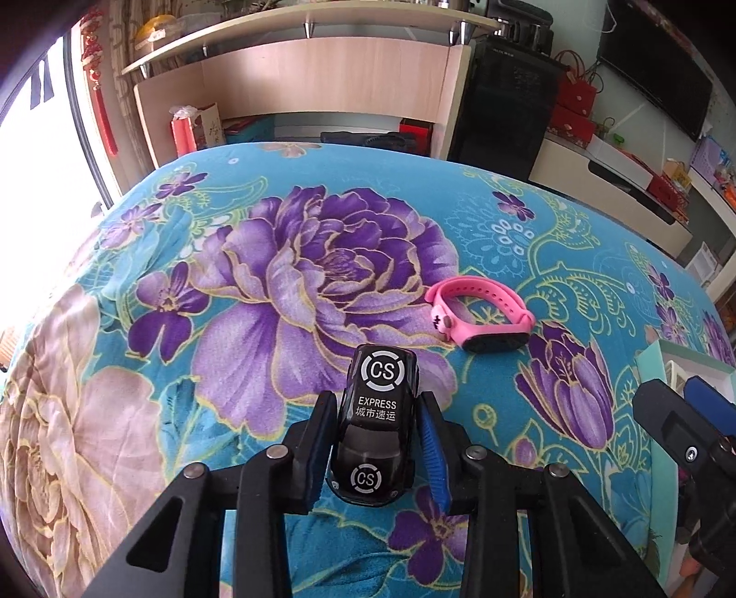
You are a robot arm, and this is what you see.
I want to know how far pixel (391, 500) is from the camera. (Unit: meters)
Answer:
About 0.096 m.
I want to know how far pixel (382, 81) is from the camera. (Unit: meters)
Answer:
About 0.878 m.
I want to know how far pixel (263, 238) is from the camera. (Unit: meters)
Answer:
About 0.192 m.
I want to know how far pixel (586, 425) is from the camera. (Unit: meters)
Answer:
About 0.134 m.
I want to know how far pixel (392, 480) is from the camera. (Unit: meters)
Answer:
About 0.095 m.
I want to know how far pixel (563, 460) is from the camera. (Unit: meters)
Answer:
About 0.121 m.
